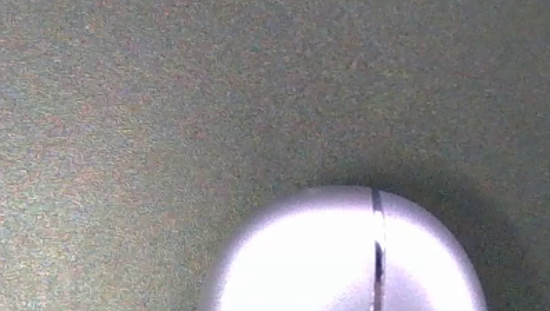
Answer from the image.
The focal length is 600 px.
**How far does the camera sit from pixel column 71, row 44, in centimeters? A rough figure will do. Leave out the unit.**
12

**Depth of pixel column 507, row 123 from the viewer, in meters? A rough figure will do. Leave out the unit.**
0.11

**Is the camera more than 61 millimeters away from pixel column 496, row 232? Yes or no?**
Yes

